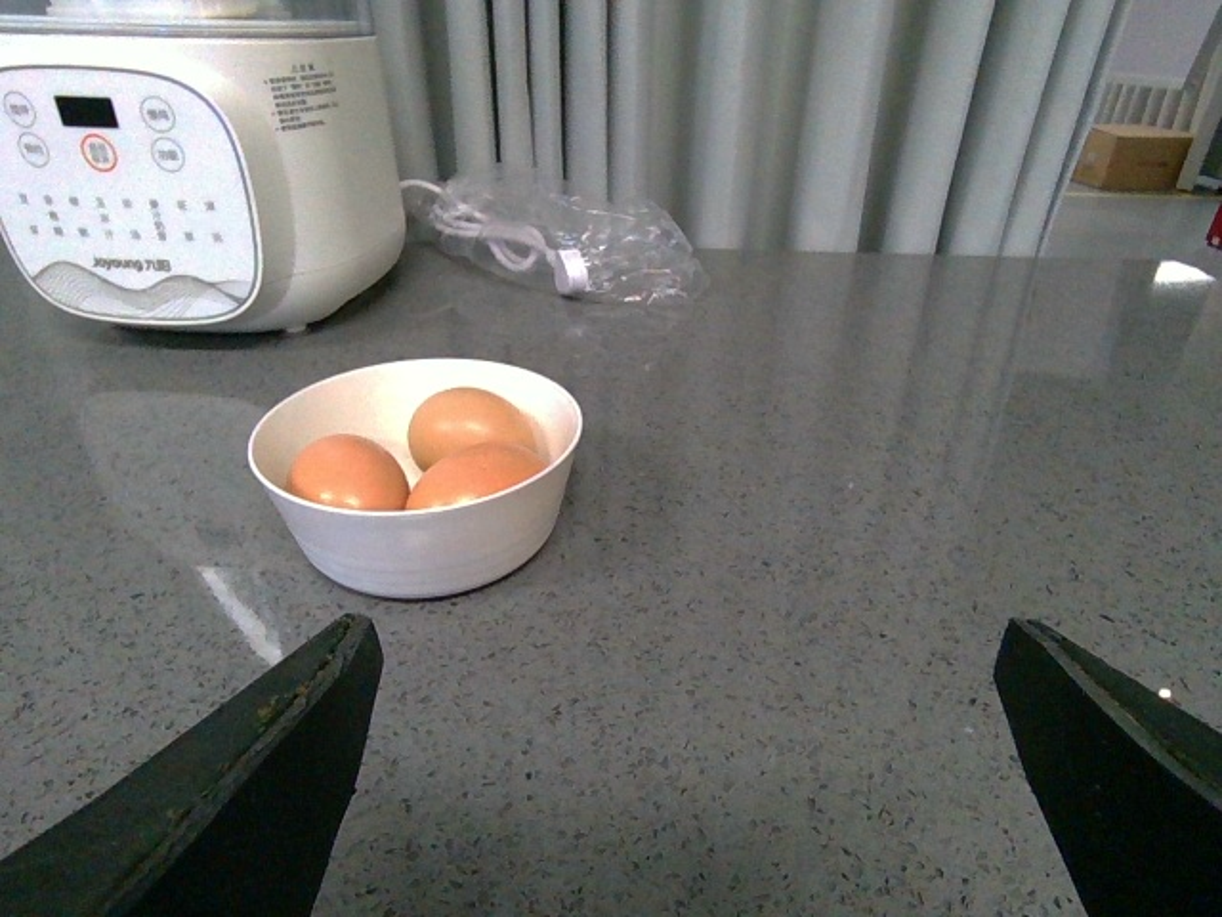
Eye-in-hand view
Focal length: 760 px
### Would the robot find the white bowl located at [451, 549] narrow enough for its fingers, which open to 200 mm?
yes

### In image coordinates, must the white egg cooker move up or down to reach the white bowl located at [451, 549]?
down

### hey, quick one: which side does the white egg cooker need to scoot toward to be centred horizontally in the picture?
right

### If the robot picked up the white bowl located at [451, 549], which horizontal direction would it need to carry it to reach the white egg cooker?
left

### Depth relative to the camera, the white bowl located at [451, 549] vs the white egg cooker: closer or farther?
closer

